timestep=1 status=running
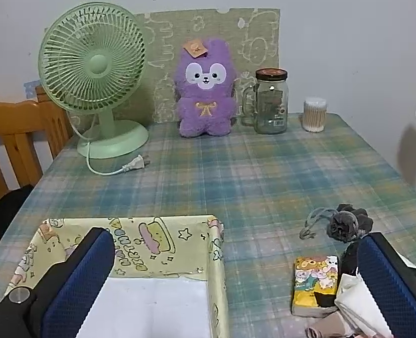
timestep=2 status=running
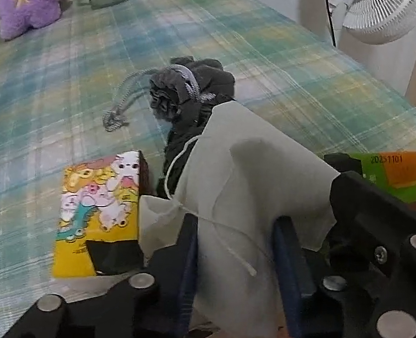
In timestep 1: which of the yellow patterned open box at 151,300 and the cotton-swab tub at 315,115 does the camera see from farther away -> The cotton-swab tub is more distant.
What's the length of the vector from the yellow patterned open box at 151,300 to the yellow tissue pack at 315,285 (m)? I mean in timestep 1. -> Close to 0.179m.
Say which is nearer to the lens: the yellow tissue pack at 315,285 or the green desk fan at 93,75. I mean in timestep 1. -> The yellow tissue pack, I think.
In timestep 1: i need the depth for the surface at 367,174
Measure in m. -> 0.523m.
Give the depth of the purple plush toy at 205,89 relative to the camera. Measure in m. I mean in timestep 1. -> It's about 0.662m away.
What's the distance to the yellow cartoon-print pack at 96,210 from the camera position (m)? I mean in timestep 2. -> Depth: 0.151m.
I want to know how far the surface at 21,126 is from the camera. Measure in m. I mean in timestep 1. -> The camera is 0.738m from the surface at 21,126.
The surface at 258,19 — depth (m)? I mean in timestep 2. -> The camera is 0.352m from the surface at 258,19.
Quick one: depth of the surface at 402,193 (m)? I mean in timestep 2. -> Roughly 0.118m.
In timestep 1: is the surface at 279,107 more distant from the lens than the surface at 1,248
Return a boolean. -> true
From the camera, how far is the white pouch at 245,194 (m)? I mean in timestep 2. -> Depth: 0.108m.
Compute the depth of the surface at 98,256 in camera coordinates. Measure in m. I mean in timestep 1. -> 0.102m or so.
